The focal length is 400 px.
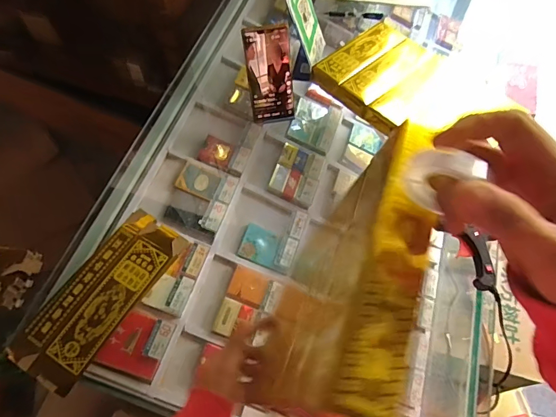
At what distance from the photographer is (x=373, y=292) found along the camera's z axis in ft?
0.719

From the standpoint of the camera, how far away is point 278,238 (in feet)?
2.307

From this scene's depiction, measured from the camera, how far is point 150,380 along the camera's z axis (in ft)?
1.886

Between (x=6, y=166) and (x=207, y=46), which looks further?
(x=6, y=166)

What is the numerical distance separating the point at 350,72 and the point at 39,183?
154.9 cm

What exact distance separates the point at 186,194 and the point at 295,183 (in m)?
0.202

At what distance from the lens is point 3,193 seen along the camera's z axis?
1.730 meters

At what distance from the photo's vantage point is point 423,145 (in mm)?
228

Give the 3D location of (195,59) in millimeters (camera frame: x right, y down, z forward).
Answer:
(-171, -309, 823)

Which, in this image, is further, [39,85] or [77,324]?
[39,85]

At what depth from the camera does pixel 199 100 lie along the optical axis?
30.54 inches

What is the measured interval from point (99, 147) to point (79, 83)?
258 mm

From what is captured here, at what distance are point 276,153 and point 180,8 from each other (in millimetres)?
610

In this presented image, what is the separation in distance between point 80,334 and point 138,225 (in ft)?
0.554

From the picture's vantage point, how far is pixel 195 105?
772 millimetres

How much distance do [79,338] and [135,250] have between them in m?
0.134

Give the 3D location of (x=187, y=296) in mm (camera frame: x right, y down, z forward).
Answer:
(-142, 138, 627)

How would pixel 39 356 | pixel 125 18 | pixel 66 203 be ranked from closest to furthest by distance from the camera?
pixel 39 356 → pixel 125 18 → pixel 66 203

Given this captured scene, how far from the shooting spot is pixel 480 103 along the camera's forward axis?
178.0 centimetres

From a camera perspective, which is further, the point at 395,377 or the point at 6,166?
the point at 6,166

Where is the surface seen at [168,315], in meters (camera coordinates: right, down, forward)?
(-0.166, 0.163, 0.605)

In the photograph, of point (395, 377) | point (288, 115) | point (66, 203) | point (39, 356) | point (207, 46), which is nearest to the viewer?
point (395, 377)

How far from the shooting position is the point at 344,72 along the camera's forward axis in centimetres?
69.8
